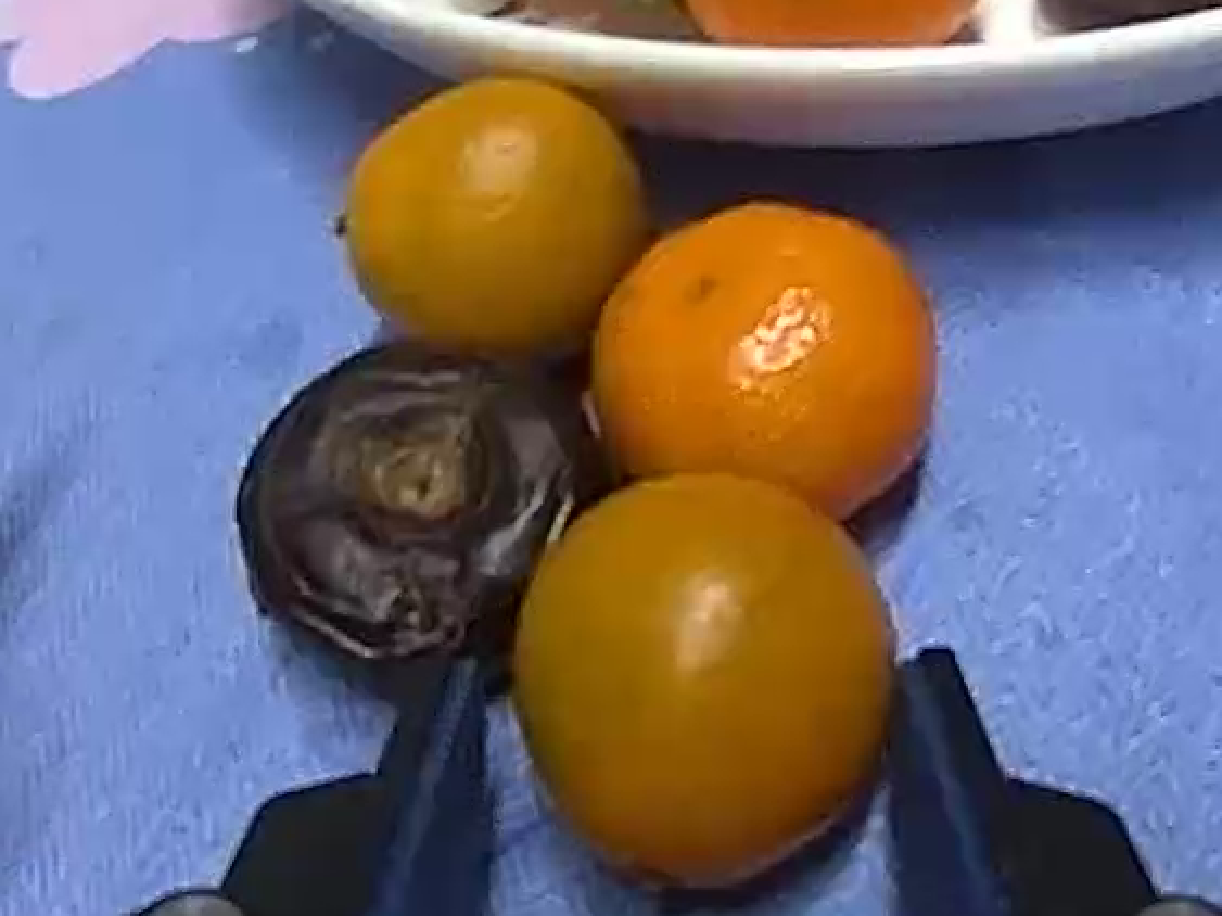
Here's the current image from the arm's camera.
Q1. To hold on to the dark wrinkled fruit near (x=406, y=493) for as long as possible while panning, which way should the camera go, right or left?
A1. left

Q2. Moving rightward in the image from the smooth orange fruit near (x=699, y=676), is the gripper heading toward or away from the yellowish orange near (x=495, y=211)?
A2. away from

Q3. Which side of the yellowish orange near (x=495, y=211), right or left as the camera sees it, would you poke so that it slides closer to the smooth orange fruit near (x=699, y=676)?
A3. left

